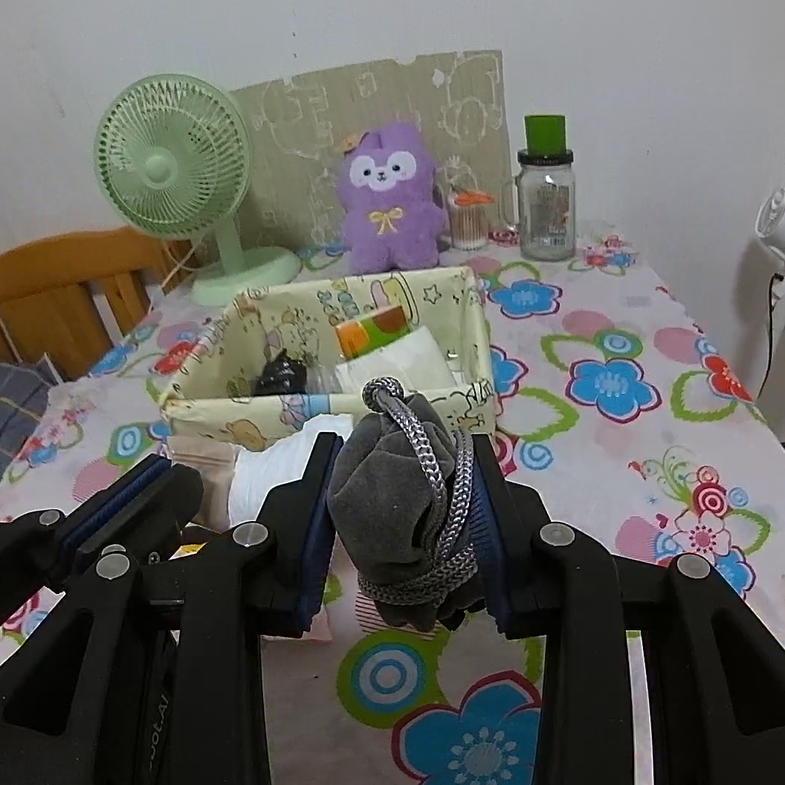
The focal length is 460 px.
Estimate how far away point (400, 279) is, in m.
0.36
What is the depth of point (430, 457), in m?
0.09
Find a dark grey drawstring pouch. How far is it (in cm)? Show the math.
Position in the image: (398, 499)
Opposite edges: (329, 509), (470, 500)
Size in pixels = sqrt((470 - 329)^2 + (509 - 500)^2) = 141 px
Real size ≈ 3.0 cm
Distance = focal length * real size / size in pixels = 460 * 3.0 / 141 = 9.8 cm
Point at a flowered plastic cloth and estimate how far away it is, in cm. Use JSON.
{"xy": [626, 418], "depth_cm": 31.9}
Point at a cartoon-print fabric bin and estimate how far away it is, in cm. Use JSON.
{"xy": [295, 317], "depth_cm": 38.0}
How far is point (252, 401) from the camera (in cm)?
23.7
